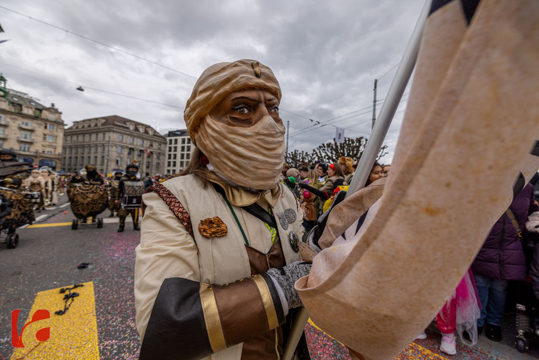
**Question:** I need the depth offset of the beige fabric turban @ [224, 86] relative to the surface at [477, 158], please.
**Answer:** 50.0 cm

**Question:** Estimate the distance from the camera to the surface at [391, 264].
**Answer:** 43.0 cm

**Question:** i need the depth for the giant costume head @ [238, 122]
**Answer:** 88.5 cm

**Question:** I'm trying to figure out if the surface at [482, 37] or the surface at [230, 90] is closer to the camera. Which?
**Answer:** the surface at [482, 37]

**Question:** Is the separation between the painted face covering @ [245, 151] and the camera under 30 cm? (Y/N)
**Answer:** N

